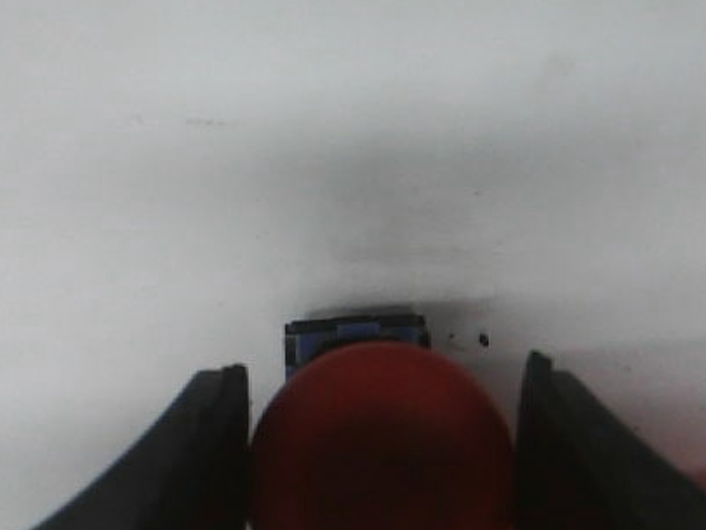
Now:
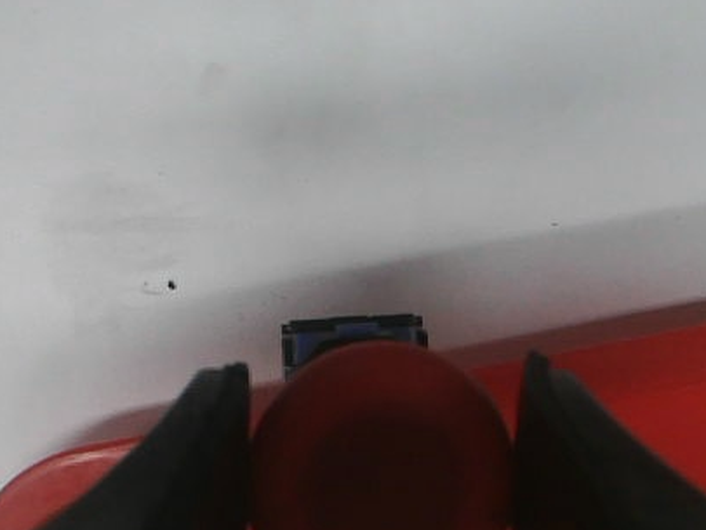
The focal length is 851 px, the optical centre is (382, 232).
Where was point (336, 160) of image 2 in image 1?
out of view
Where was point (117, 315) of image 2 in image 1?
hidden
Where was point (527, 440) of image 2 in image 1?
on the gripper
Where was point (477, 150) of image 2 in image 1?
out of view
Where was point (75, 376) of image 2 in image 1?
hidden
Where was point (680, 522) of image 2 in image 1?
on the gripper
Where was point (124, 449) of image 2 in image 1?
out of view
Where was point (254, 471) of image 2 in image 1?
on the gripper
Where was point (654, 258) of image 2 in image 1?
out of view
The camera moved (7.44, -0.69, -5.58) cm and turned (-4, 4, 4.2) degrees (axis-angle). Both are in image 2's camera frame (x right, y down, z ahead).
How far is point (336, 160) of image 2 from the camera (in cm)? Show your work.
Same point in image 1: out of view, so can't triangulate
Depth by eye ≈ 25.9 cm
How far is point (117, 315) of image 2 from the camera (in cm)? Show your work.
Same point in image 1: hidden, so can't triangulate
Depth by eye ≈ 25.1 cm
